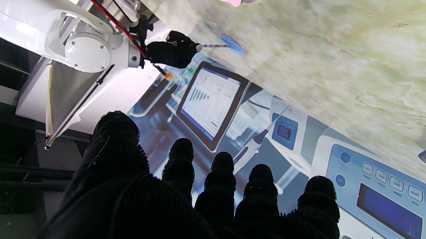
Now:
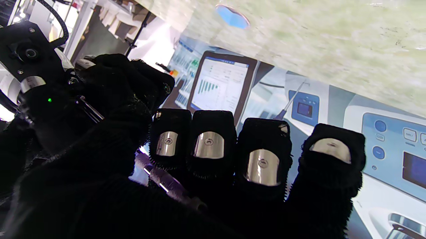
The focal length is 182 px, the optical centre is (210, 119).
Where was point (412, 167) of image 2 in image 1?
[366, 197]
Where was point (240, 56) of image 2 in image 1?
[234, 73]
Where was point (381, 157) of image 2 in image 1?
[342, 185]
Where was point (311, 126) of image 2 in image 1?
[288, 149]
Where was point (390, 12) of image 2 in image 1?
[351, 77]
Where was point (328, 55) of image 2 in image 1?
[307, 92]
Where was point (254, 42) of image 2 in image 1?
[248, 67]
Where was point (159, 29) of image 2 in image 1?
[161, 31]
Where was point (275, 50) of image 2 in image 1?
[265, 77]
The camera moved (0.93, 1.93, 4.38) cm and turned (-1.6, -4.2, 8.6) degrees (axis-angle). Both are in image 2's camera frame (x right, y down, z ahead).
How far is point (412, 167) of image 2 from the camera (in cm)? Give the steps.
Same point in image 1: (366, 197)
Lens distortion: too large to triangulate
Estimated depth ≈ 42.1 cm
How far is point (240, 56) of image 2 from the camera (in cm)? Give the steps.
Same point in image 1: (234, 73)
Lens distortion: small
With the camera's turn undone = (234, 73) rotated by (1.6, 4.2, -8.6) degrees = (240, 63)
Shift in y = 63 - 56 = 7 px, too small to triangulate
Estimated depth ≈ 86.6 cm
